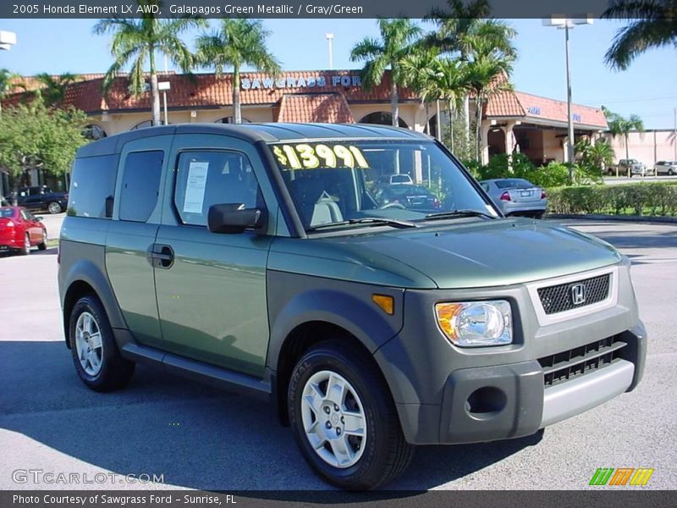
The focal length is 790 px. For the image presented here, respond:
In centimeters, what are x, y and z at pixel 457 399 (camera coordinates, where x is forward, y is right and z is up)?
(387, 59, -71)

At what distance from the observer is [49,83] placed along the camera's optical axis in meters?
48.4

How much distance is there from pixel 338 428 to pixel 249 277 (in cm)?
111

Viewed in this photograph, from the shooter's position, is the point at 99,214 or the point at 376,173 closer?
the point at 376,173

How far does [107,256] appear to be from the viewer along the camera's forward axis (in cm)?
629

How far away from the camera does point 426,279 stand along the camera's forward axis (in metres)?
3.95

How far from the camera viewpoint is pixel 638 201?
977 inches

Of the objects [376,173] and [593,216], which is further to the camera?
[593,216]

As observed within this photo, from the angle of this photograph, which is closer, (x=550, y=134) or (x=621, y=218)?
(x=621, y=218)

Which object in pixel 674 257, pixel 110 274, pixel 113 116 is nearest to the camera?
pixel 110 274

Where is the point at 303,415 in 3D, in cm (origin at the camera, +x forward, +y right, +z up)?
(455, -20, -93)

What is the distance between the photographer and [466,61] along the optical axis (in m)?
38.8

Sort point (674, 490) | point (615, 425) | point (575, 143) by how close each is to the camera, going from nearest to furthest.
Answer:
point (674, 490) → point (615, 425) → point (575, 143)

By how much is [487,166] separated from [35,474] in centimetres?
3224

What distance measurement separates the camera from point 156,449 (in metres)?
5.25

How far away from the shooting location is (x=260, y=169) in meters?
5.02

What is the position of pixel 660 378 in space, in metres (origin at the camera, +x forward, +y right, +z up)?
(6.30, 2.58, -0.99)

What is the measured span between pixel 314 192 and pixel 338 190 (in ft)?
0.57

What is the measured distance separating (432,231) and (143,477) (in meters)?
2.30

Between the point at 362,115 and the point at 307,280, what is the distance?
4209 centimetres

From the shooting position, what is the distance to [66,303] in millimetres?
7020

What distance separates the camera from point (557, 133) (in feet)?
197

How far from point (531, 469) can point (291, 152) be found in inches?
96.2
